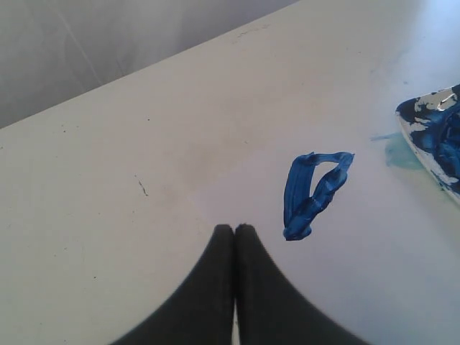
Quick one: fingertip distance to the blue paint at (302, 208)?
28.4 centimeters
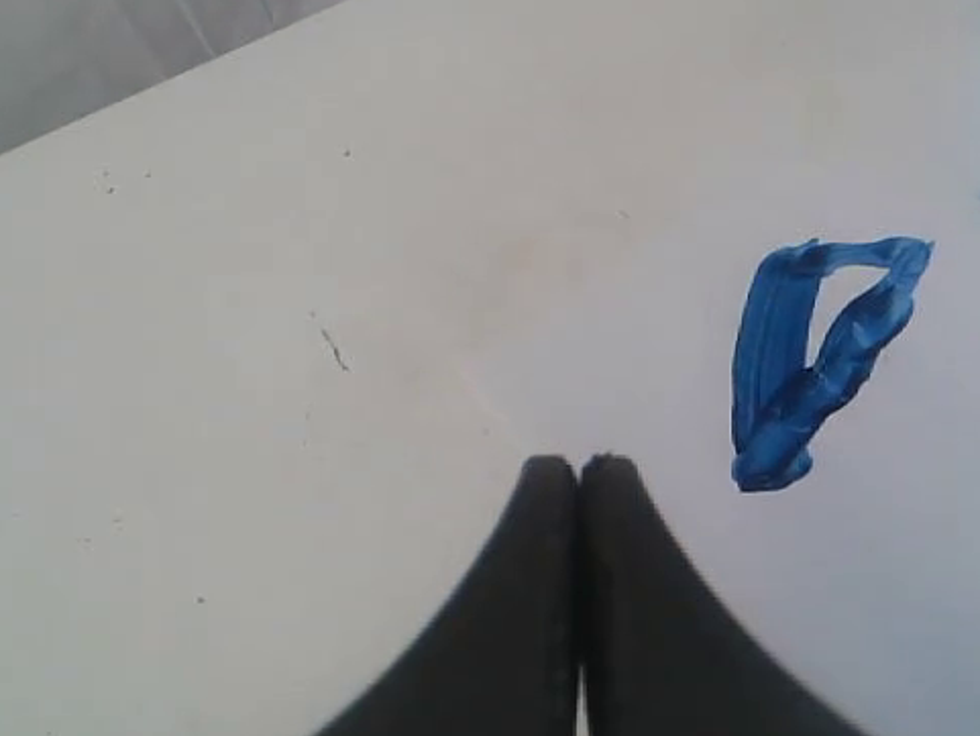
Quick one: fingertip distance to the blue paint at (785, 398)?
28.4 centimeters
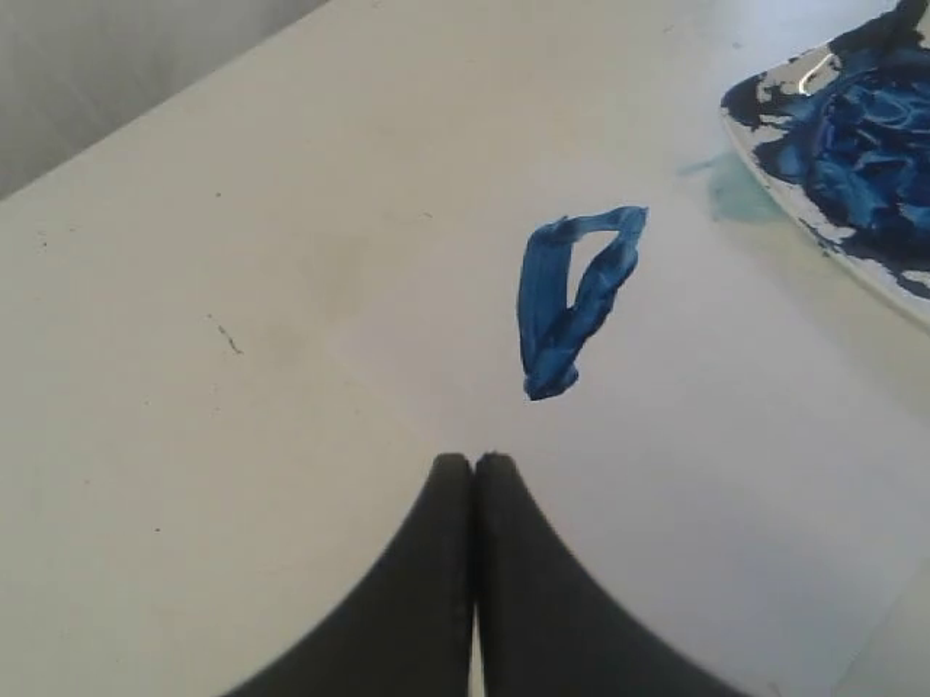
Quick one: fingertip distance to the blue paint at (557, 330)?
27.5 centimeters
